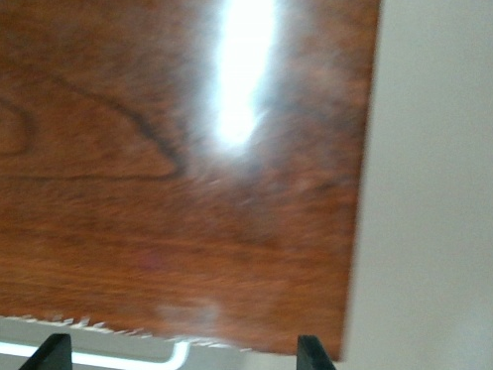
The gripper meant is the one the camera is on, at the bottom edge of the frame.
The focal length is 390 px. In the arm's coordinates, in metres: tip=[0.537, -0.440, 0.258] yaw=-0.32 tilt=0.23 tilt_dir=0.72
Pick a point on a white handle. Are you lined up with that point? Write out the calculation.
White handle: pixel (122, 366)
Going straight down, the gripper lands at: (178, 329)
Gap right in the image ~ -0.038 m
Gap up in the image ~ -0.035 m
Image right, in the arm's axes = (cos(yaw), sin(yaw)) = (cos(-0.32), sin(-0.32)) = (0.949, -0.315)
Image up, in the arm's axes = (-sin(yaw), cos(yaw)) = (0.315, 0.949)
Move = gap right * image right + gap up * image up = -0.038 * (0.949, -0.315) + (-0.035) * (0.315, 0.949) = (-0.047, -0.021) m
New position = tip + move = (0.537, -0.440) + (-0.047, -0.021) = (0.490, -0.461) m
Length of the move = sqrt((-0.047)**2 + (-0.021)**2) = 0.051 m
Lined up (within 0.02 m)? 0.051 >= 0.02, so no
